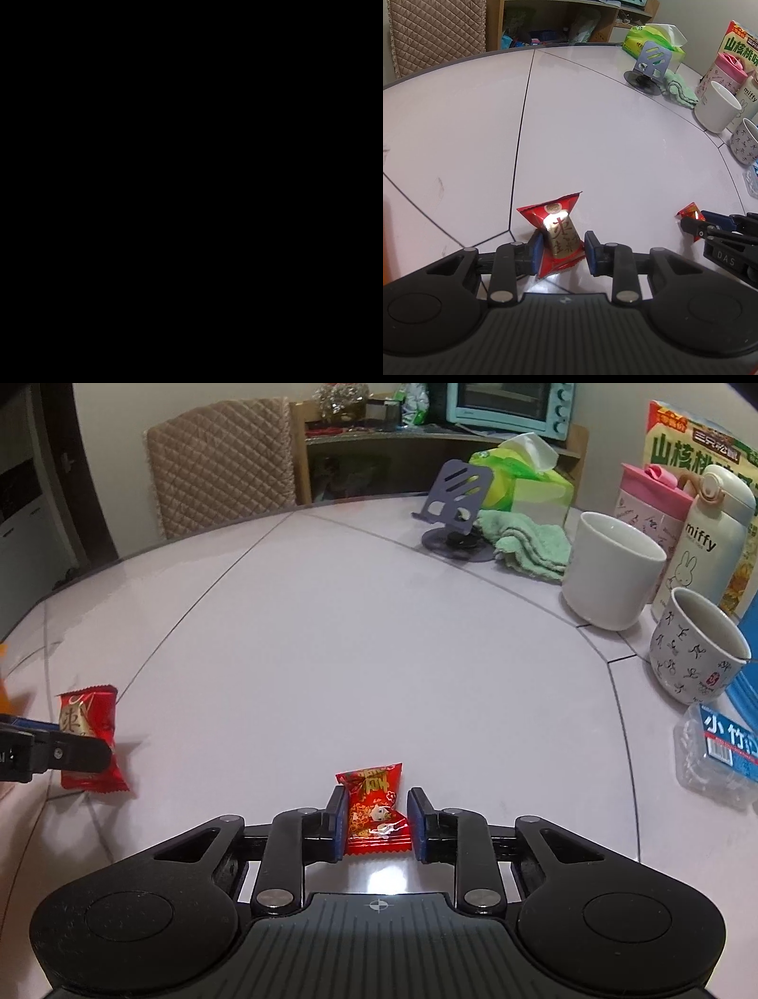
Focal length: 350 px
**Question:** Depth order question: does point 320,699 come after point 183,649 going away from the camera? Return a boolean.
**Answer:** False

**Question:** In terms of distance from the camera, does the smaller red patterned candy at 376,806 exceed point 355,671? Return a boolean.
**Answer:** False

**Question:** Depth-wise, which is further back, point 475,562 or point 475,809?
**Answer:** Point 475,562

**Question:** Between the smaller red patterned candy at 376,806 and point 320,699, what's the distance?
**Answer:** 9.7 cm

